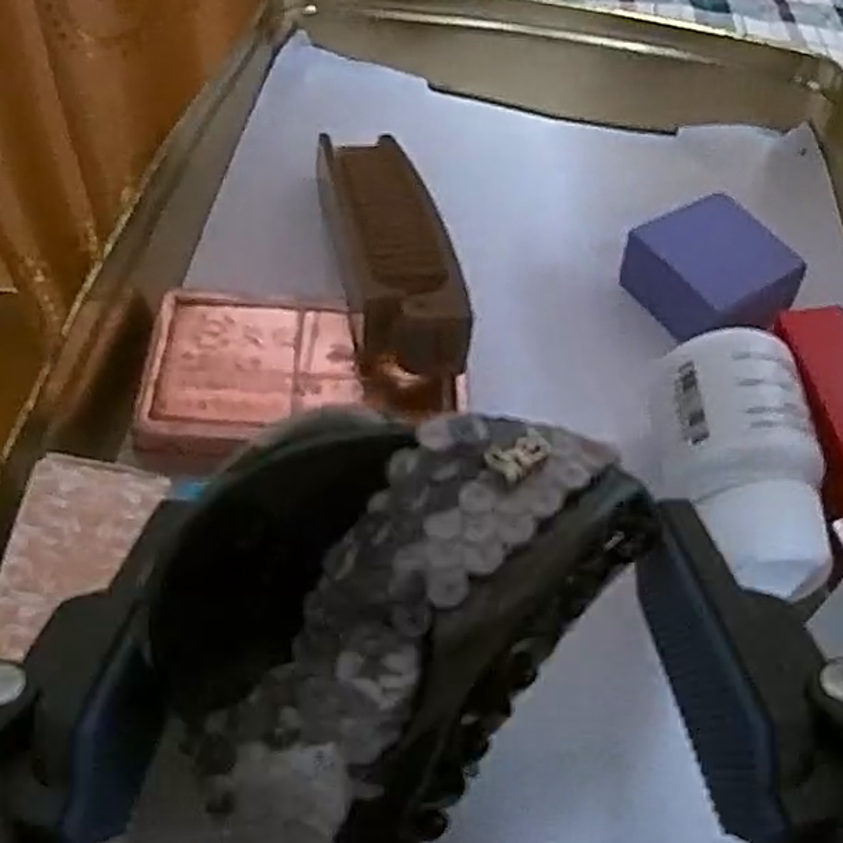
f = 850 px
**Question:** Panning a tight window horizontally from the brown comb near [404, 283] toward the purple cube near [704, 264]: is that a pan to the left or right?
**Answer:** Right

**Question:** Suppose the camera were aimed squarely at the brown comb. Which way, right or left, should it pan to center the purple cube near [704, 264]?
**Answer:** Right

